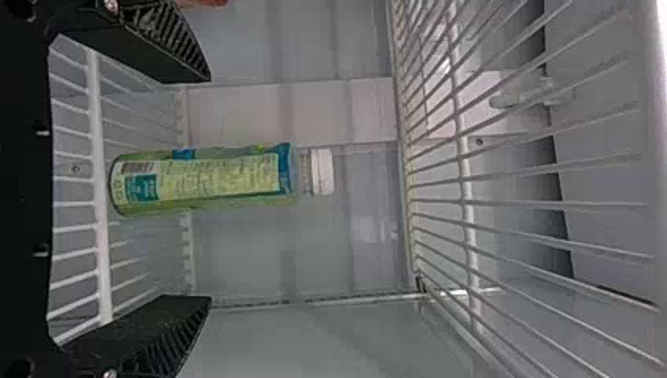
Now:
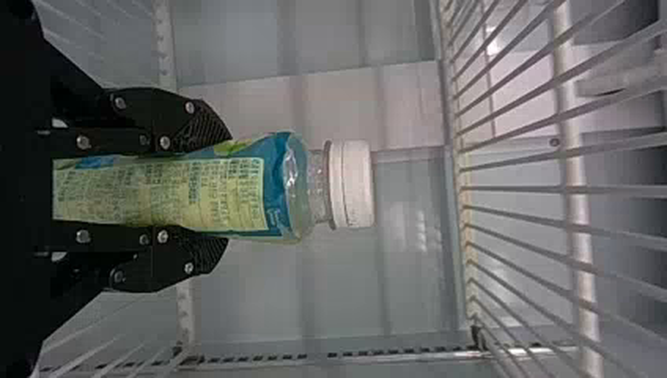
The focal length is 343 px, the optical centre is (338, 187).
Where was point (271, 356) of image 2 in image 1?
[261, 302]
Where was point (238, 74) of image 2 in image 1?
[237, 81]
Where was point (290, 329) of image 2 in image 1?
[274, 287]
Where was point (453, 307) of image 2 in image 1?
[404, 267]
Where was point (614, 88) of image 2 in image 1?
[512, 103]
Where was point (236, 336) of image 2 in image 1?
[229, 293]
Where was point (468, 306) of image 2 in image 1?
[413, 262]
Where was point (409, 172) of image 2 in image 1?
[371, 161]
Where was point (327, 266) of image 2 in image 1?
[306, 235]
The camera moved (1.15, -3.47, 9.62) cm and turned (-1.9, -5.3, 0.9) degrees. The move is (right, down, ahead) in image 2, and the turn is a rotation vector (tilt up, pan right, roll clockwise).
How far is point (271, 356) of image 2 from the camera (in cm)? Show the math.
Same point in image 1: (261, 302)
Lens distortion: small
Without the rotation = (261, 302) rotated by (1.9, 5.3, -0.9) degrees = (296, 289)
Shift in y = 289 - 356 = -67 px
Pixels from centre = 289 - 187 = 102 px
Depth = (focal length * move down - pixels from centre * move ahead) / shift = (343 * (-3.47) - 102 * 9.62) / (-67) = (-1190.21 - 981.24) / (-67) = -2171.45 / (-67) = 32.4 cm
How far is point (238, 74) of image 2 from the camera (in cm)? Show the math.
Same point in image 1: (237, 81)
Lens distortion: small
Without the rotation = (237, 81) rotated by (1.9, 5.3, -0.9) degrees = (268, 72)
Shift in x = 268 - 238 = 30 px
Pixels from centre = 268 - 338 = -70 px
Depth = (focal length * move right - pixels from centre * move ahead) / shift = (343 * 1.15 - (-70) * 9.62) / 30 = (394.45 - (-673.4)) / 30 = 1067.85 / 30 = 35.6 cm
